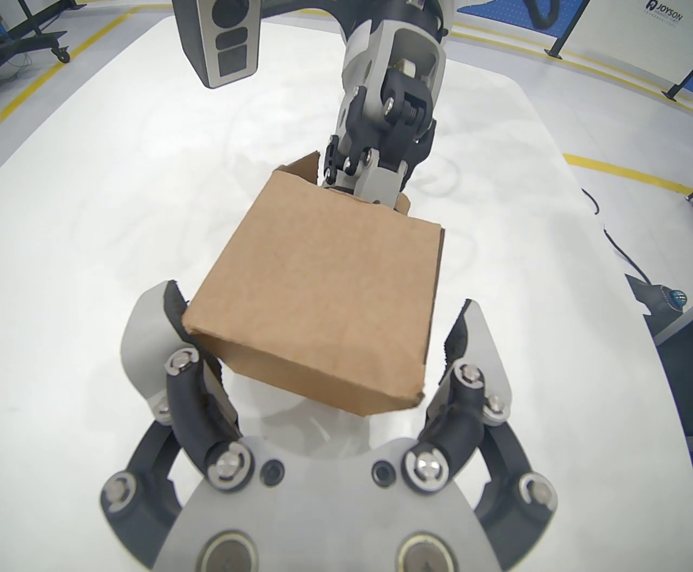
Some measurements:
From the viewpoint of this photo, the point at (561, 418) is 6.3 inches away.
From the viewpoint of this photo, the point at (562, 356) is 7.2 inches away.
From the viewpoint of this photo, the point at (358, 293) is 3.6 inches away.
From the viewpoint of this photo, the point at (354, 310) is 3.5 inches away.
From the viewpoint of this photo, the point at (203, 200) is 8.2 inches away.
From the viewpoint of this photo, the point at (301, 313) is 3.3 inches away.
